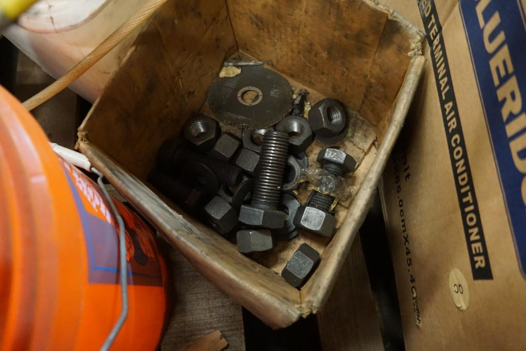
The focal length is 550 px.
* **range the metal disc with center hole @ <250, 98> to the spot at <514, 28>:** 33.4 centimeters
* **viewer distance to the metal disc with center hole @ <250, 98>:** 66.4 centimeters
* **farther target (the spot at <31, 226>, the hex bolt @ <268, 184>):** the hex bolt @ <268, 184>
* **relative depth the spot at <277, 259> wrt the spot at <46, 264>:** 26.5 centimeters
* **sensor-to-spot at <514, 28> distance:** 39.1 centimeters
* **the spot at <46, 264> / the hex bolt @ <268, 184> distance:** 28.1 centimeters
